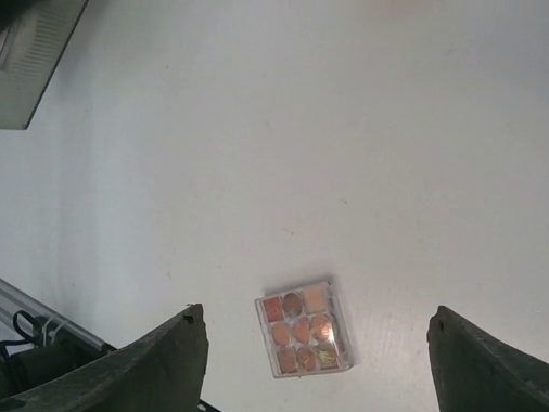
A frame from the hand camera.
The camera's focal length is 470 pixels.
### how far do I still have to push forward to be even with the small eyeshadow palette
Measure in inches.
3.5

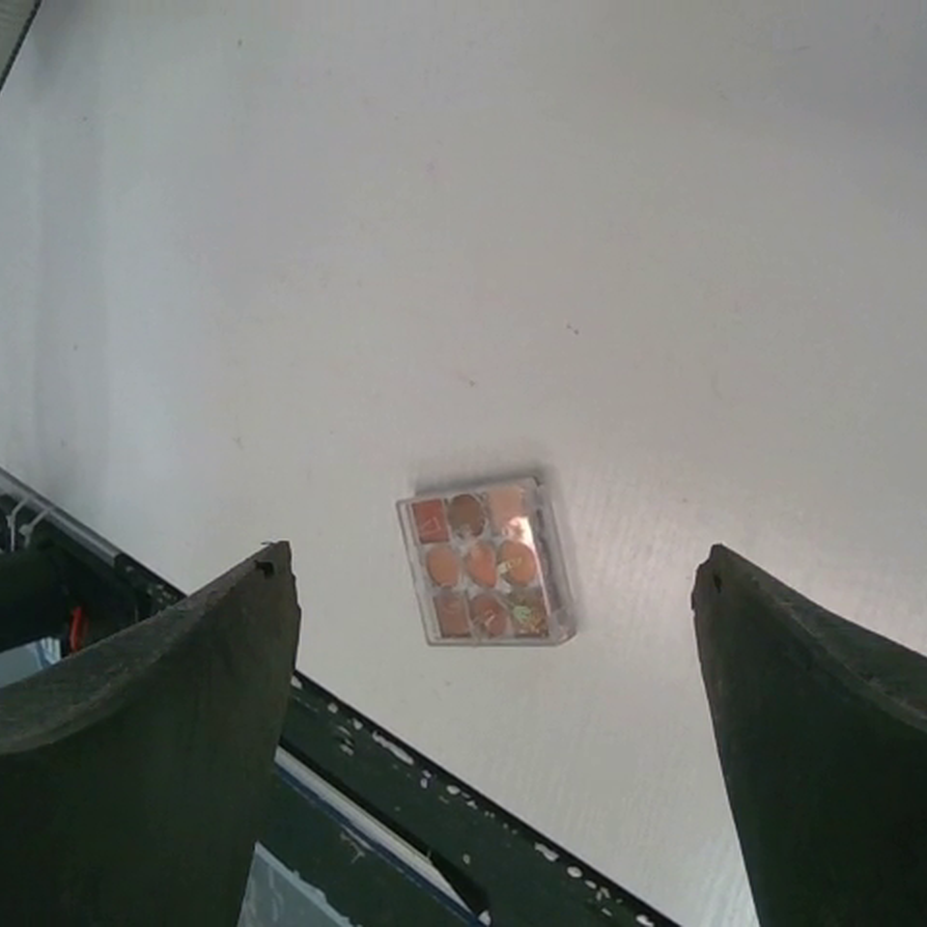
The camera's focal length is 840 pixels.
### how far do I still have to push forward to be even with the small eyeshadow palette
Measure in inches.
3.8

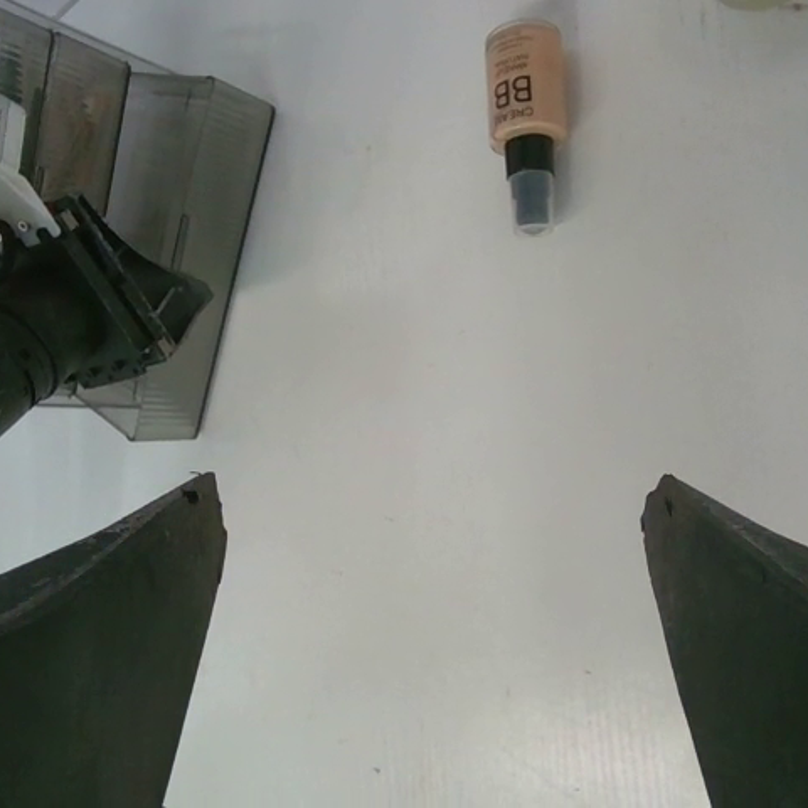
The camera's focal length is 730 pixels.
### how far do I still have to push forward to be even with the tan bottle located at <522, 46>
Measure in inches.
9.9

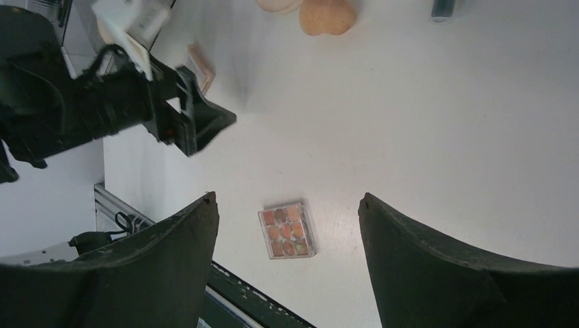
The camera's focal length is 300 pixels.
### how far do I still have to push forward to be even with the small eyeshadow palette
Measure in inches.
3.2

